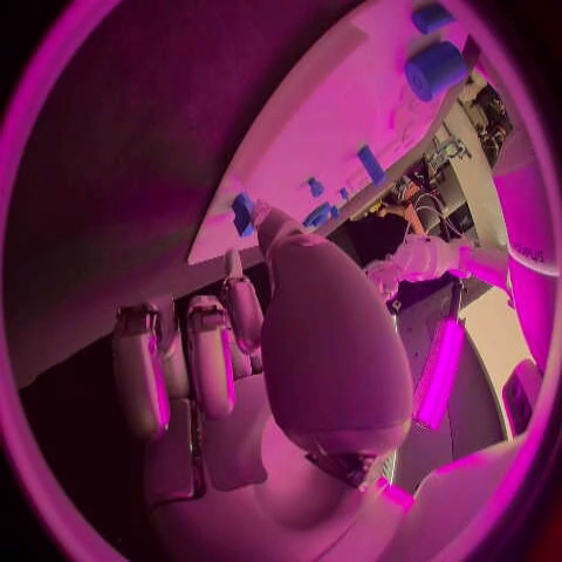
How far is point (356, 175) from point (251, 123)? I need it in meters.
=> 0.225
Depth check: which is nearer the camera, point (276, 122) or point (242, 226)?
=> point (276, 122)
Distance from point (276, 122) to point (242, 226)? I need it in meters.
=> 0.066
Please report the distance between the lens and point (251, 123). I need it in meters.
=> 0.071
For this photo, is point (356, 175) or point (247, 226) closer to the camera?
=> point (247, 226)
